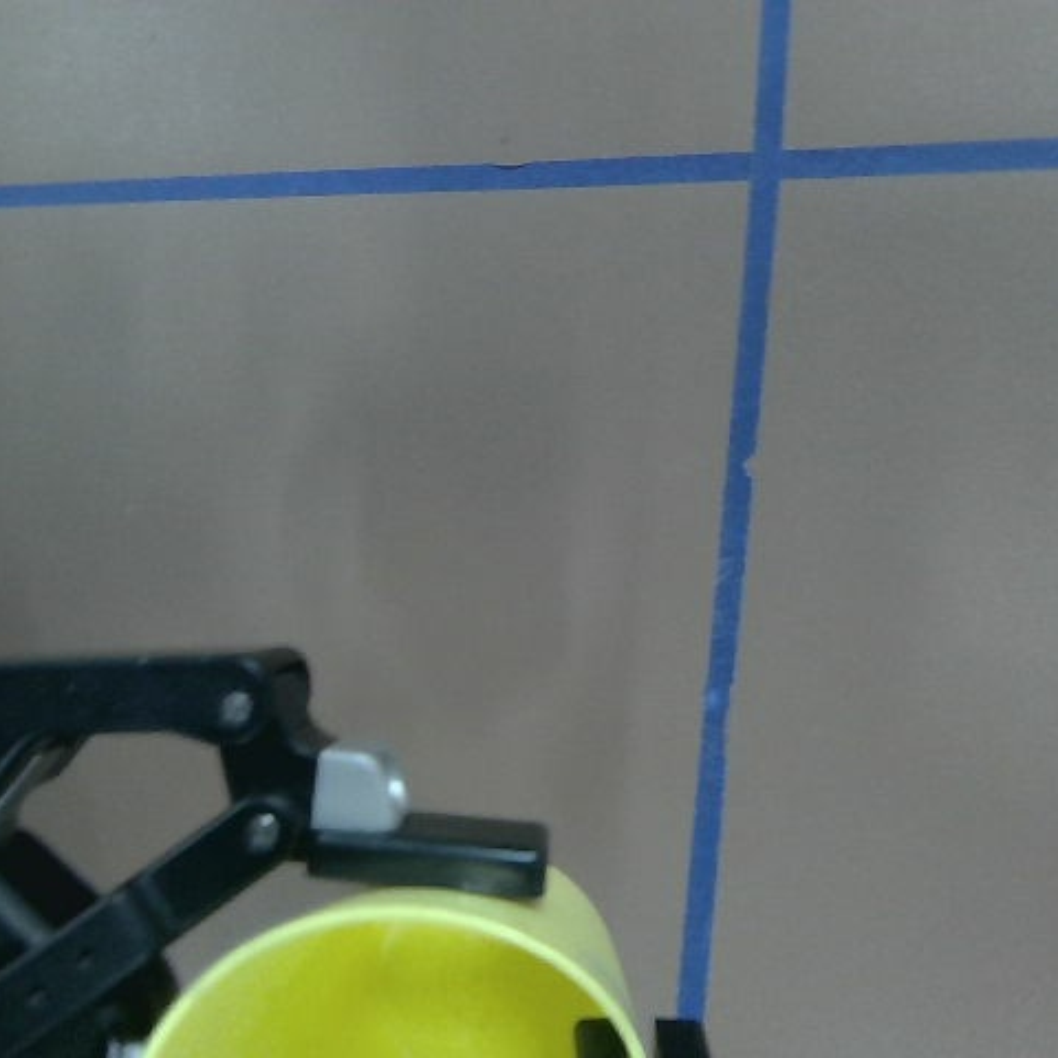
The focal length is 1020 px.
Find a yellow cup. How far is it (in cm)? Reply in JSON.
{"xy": [393, 970], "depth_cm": 21.4}
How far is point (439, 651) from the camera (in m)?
0.38
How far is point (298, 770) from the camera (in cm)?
18.6
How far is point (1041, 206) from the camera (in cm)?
32.2
